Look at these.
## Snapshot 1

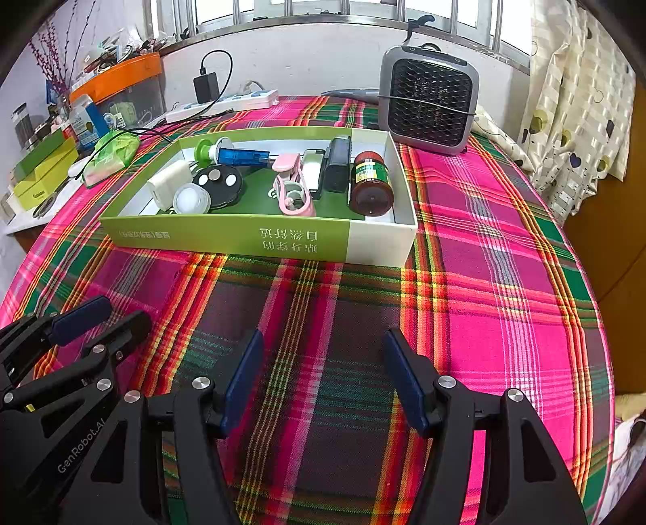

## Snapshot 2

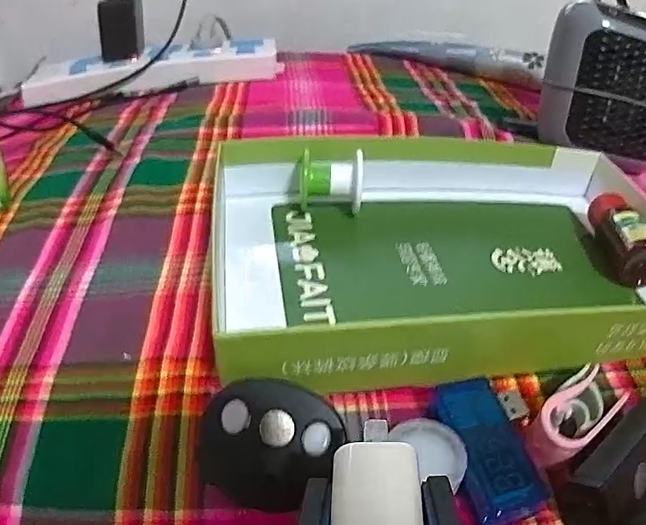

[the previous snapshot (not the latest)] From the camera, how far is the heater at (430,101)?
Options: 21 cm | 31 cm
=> 21 cm
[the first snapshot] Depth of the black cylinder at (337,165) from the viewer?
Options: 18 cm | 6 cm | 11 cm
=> 18 cm
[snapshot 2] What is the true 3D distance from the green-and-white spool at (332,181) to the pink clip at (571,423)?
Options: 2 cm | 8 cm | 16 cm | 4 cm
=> 16 cm
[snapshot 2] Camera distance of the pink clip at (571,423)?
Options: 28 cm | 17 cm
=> 17 cm
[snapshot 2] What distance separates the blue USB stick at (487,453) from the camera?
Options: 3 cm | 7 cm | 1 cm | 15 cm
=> 15 cm
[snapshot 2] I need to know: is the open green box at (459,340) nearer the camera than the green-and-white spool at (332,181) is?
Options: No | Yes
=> Yes
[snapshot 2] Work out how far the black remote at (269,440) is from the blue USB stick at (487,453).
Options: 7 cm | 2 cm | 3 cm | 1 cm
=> 7 cm
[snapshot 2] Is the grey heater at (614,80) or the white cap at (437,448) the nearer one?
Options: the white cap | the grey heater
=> the white cap
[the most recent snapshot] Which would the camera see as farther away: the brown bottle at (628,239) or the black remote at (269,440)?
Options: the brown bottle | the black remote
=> the brown bottle
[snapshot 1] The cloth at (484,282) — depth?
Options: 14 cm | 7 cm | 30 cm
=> 14 cm
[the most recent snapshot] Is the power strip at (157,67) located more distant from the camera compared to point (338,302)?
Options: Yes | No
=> Yes
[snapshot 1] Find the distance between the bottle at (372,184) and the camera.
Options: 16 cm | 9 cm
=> 16 cm
